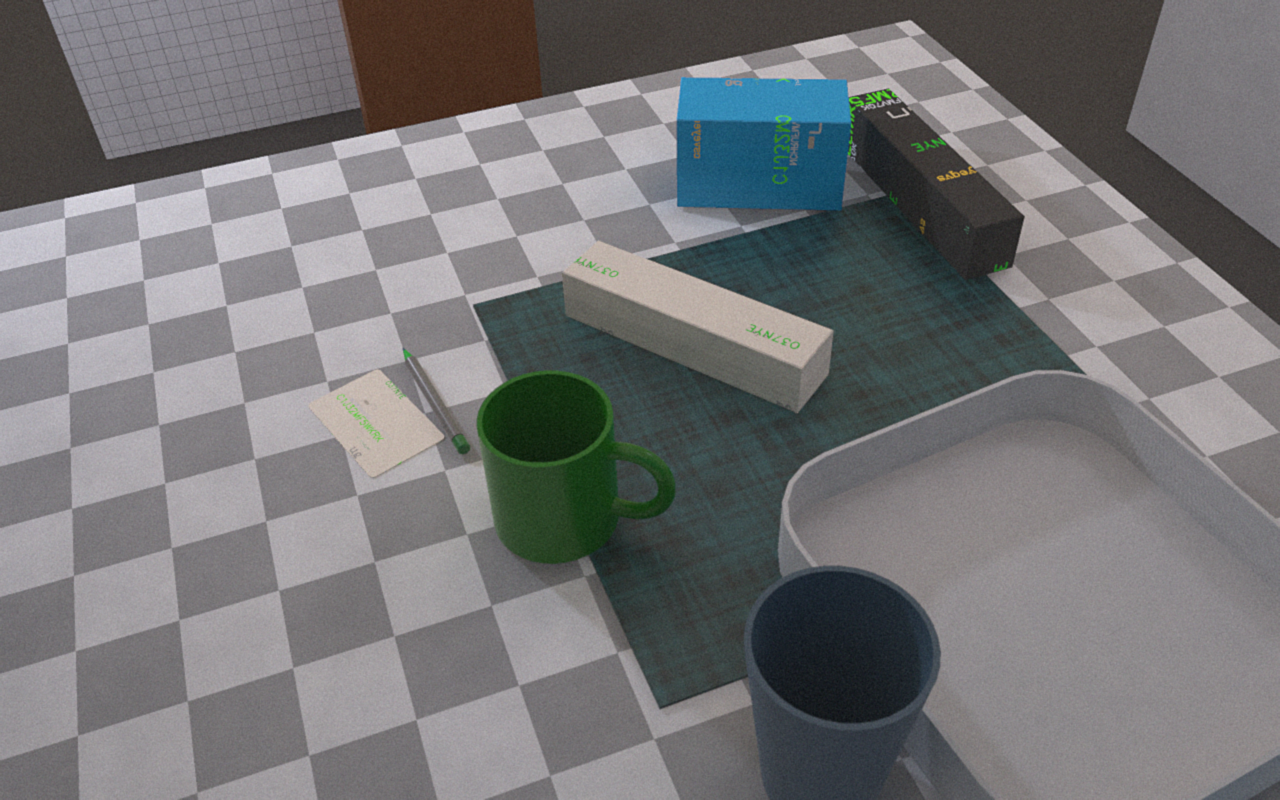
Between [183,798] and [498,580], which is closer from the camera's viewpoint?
[183,798]

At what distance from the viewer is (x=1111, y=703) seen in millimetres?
584

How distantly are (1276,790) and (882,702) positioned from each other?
0.195 metres

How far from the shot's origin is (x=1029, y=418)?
72.8 centimetres

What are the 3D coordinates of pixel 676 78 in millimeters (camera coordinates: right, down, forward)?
(33, -294, 1062)

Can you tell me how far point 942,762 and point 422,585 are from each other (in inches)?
11.60

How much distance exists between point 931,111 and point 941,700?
0.590 meters

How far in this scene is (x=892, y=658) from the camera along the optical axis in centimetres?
52.8

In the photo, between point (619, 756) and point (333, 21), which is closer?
point (619, 756)

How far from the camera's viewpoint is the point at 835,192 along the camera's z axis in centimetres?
88.9

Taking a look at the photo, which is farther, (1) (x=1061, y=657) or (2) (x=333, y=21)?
(2) (x=333, y=21)

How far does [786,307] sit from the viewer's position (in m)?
0.819

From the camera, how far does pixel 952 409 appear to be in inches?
27.07

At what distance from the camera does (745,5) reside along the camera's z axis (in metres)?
2.536

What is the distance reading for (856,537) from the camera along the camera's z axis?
2.182 ft

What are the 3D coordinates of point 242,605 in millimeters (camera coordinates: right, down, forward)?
(-222, 115, 650)

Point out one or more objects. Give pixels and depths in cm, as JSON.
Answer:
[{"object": "box", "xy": [699, 325], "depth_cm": 74.7}, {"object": "mug", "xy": [565, 490], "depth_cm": 62.0}]

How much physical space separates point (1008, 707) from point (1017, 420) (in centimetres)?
20.8
